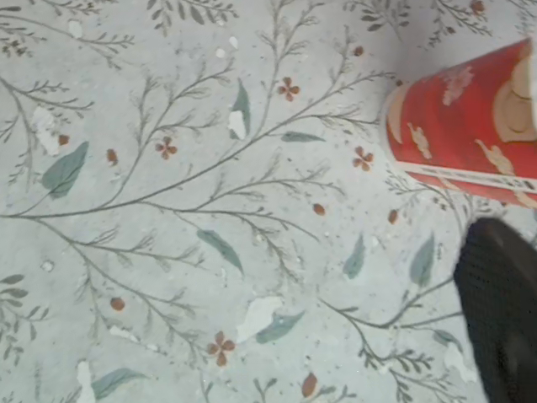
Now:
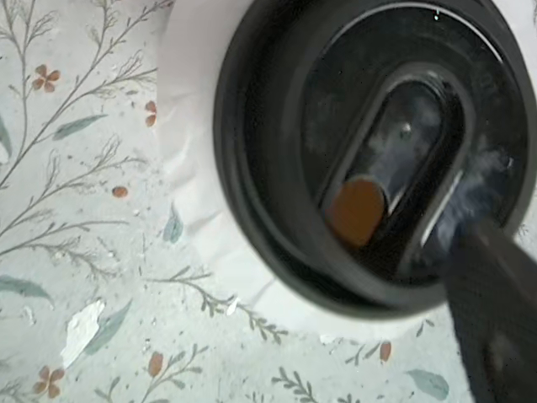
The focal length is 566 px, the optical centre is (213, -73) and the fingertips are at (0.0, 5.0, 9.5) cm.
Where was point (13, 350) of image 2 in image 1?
[202, 302]
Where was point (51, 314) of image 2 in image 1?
[239, 287]
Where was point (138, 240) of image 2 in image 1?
[322, 260]
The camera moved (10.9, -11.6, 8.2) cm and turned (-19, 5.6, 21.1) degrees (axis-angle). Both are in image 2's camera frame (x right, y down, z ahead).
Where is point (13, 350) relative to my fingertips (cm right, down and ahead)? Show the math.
In image 1: (202, 302)
Lens distortion: small
With the camera's turn undone = (202, 302) rotated by (19, -5.6, -21.1) degrees = (238, 68)
Disparity in y = 68 − 350 = -282 px
Pixels from centre = 68 − (-73) = 141 px
Depth = (focal length × move down − pixels from centre × move ahead) / disparity = (566 × (-11.6) − 141 × 8.2) / (-282) = (-6565.6 − 1156.2) / (-282) = -7721.8 / (-282) = 27.4 cm
Right of the camera ≈ -9.6 cm
Down from the camera ≈ 19.2 cm
Offset = (right, down, depth) − fingertips = (-9.6, 19.2, 27.4) − (0.0, 5.0, 9.5) = (-9.6, 14.2, 17.9) cm
Between the fingers? no
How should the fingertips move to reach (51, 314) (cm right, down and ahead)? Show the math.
In image 1: (239, 287)
Lens distortion: small
With the camera's turn undone = (239, 287) rotated by (19, -5.6, -21.1) degrees = (264, 46)
Disparity in y = 46 − 314 = -268 px
Pixels from centre = 46 − (-73) = 119 px
Depth = (focal length × move down − pixels from centre × move ahead) / disparity = (566 × (-11.6) − 119 × 8.2) / (-268) = (-6565.6 − 975.8) / (-268) = -7541.4 / (-268) = 28.1 cm
Right of the camera ≈ -8.0 cm
Down from the camera ≈ 18.0 cm
Offset = (right, down, depth) − fingertips = (-8.0, 18.0, 28.1) − (0.0, 5.0, 9.5) = (-8.0, 13.0, 18.6) cm
Between the fingers? no
